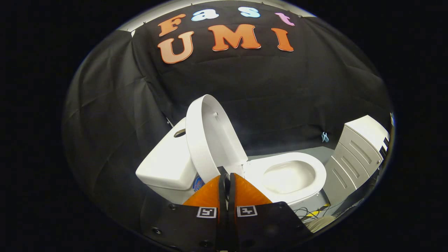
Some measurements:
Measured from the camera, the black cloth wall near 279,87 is 32.9 inches away.
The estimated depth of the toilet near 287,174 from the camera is 22.9 inches.
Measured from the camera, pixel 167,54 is 26.1 inches away.
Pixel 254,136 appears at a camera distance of 44.2 inches.
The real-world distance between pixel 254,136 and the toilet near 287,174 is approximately 23.7 inches.
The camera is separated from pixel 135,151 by 26.0 inches.
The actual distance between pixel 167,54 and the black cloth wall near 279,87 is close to 40.5 inches.
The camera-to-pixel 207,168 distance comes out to 5.6 inches.
